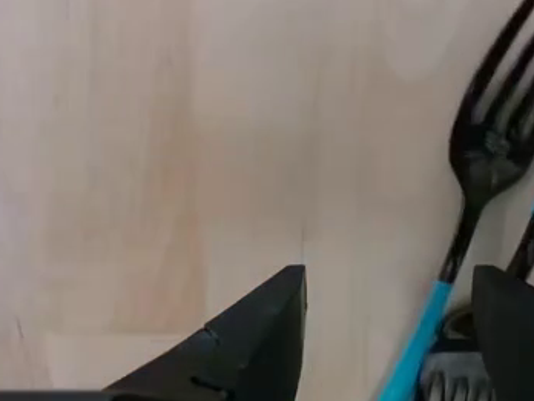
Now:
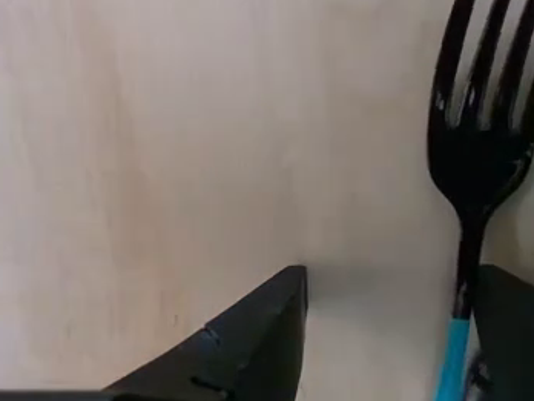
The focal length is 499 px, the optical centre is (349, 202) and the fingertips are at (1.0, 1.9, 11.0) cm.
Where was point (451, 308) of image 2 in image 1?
[439, 273]
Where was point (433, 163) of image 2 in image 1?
[452, 150]
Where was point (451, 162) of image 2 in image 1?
[468, 154]
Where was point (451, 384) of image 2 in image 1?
[422, 342]
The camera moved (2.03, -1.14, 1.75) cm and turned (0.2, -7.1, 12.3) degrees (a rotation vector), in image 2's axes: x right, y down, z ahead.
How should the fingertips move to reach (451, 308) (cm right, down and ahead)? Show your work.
Match in image 1: (439, 273)
Lens distortion: small
Without the rotation = (439, 273) rotated by (-0.2, 7.1, -12.3) degrees = (518, 249)
Shift in x = 518 - 451 = 67 px
Pixels from centre = 518 - 349 = 169 px
Depth = (focal length * move right - pixels from centre * move ahead) / shift = (499 * 2.03 - 169 * 1.75) / 67 = (1012.97 - 295.75) / 67 = 717.22 / 67 = 10.7 cm
Right of the camera = (x - centre x) * depth / focal length = (451 - 349) * 10.7 / 499 = 2.2 cm
Down from the camera = (y - centre y) * depth / focal length = (308 - 202) * 10.7 / 499 = 2.3 cm
From the fingertips = (right, down, depth) - fingertips = (2.2, 2.3, 10.7) - (1.0, 1.9, 11.0) = (1.2, 0.4, -0.3) cm
Is that point where the fingertips would close? yes
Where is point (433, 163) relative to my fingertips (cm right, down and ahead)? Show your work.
Match in image 1: (452, 150)
Lens distortion: small
Without the rotation = (452, 150) rotated by (-0.2, 7.1, -12.3) degrees = (504, 122)
Shift in x = 504 - 433 = 71 px
Pixels from centre = 504 - 349 = 155 px
Depth = (focal length * move right - pixels from centre * move ahead) / shift = (499 * 2.03 - 155 * 1.75) / 71 = (1012.97 - 271.25) / 71 = 741.72 / 71 = 10.4 cm
Right of the camera = (x - centre x) * depth / focal length = (433 - 349) * 10.4 / 499 = 1.8 cm
Down from the camera = (y - centre y) * depth / focal length = (163 - 202) * 10.4 / 499 = -0.8 cm
From the fingertips = (right, down, depth) - fingertips = (1.8, -0.8, 10.4) - (1.0, 1.9, 11.0) = (0.8, -2.7, -0.6) cm
Is that point where the fingertips would close? no
